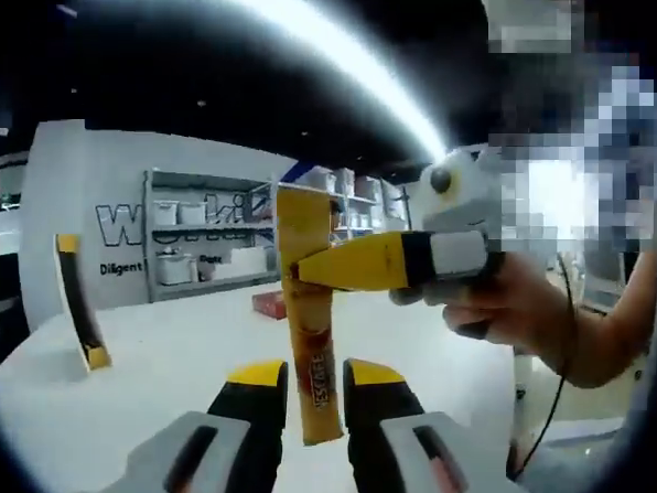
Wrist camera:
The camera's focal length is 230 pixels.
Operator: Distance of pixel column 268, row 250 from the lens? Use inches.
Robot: 108.4in, roughly.
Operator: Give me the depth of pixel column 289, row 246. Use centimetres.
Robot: Depth: 10.8cm.
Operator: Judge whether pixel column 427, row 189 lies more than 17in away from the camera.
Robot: No
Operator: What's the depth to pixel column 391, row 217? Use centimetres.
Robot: The depth is 226.8cm.
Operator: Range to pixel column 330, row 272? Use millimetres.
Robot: 106mm, roughly.
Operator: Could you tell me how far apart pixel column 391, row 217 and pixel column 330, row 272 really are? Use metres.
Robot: Approximately 2.272m.
